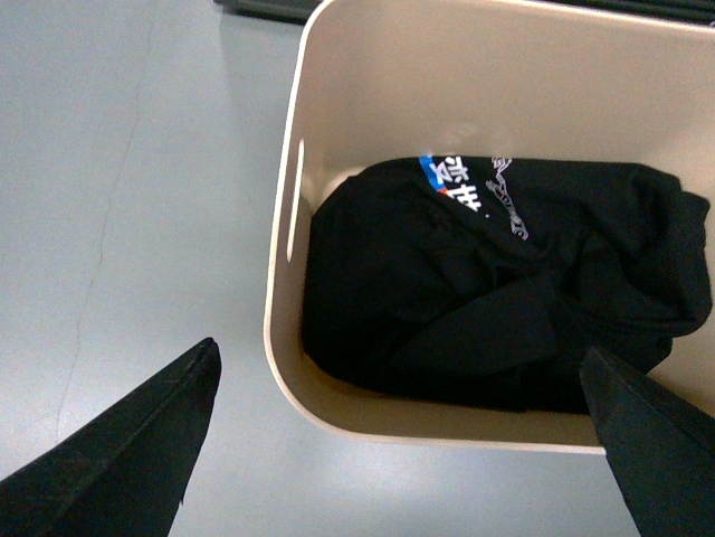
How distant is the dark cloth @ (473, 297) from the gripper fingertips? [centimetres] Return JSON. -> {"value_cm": 29.4}
